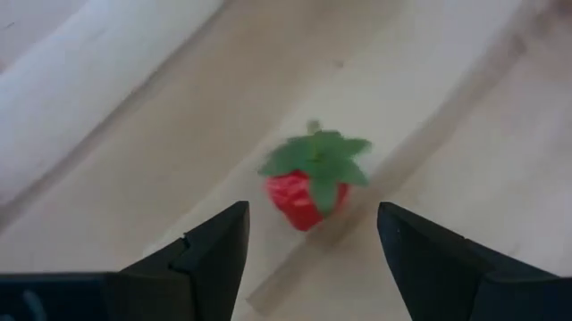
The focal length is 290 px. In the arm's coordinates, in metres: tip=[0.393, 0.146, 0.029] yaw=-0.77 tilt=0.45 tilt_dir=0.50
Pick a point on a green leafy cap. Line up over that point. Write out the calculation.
Green leafy cap: at (322, 162)
Spot straight below the gripper: (315, 213)
Gap right in the image ~ 0.003 m
Gap up in the image ~ 0.020 m
Image right, in the arm's axes = (cos(yaw), sin(yaw)) = (cos(-0.77), sin(-0.77)) = (0.718, -0.696)
Image up, in the arm's axes = (-sin(yaw), cos(yaw)) = (0.696, 0.718)
Move = gap right * image right + gap up * image up = 0.003 * (0.718, -0.696) + 0.020 * (0.696, 0.718) = (0.016, 0.012) m
New position = tip + move = (0.393, 0.146) + (0.016, 0.012) = (0.409, 0.158) m
Distance to move = sqrt(0.016**2 + 0.012**2) = 0.02000 m
Already lined up (within 0.02 m)? 0.02000 >= 0.02, so no
